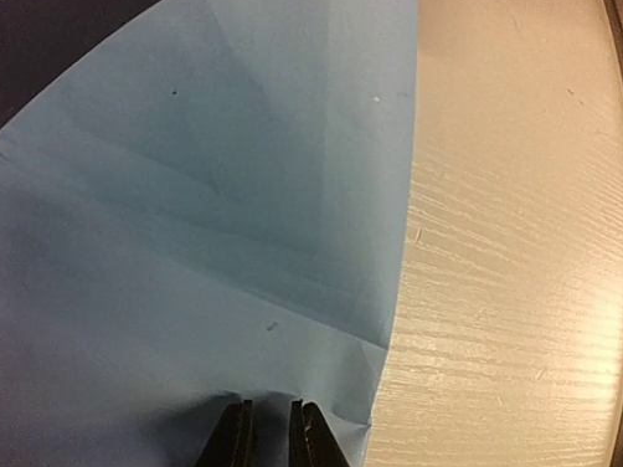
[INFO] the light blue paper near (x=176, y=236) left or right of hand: left
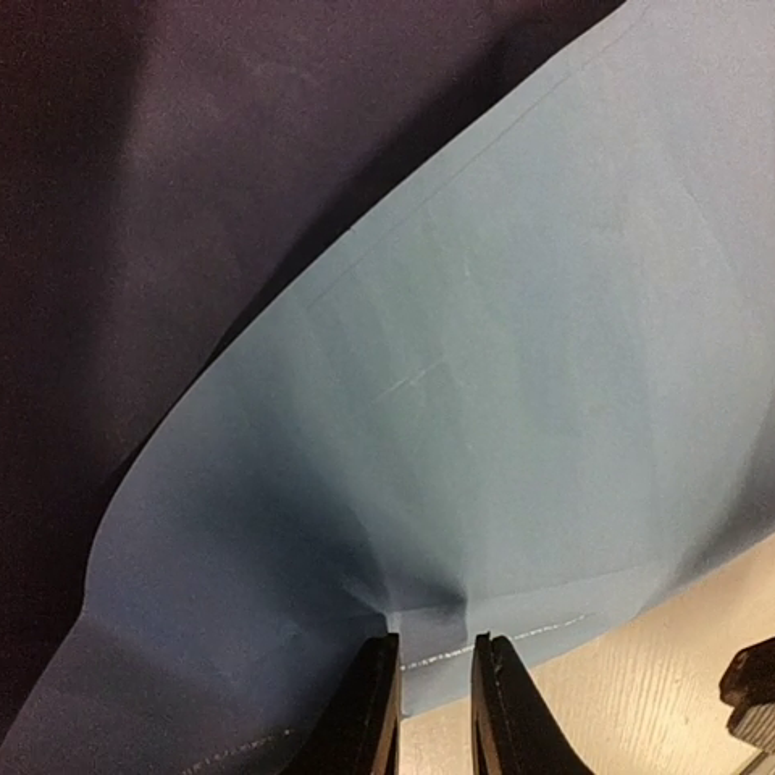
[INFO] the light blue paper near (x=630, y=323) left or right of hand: right
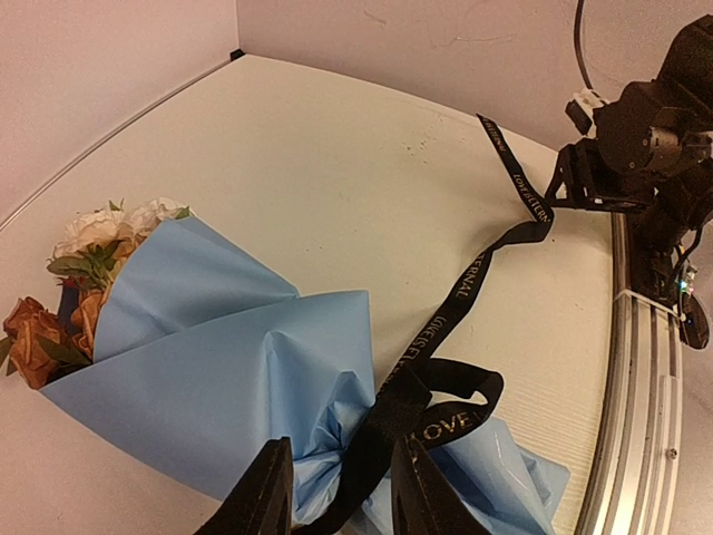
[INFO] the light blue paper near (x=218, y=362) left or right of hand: left
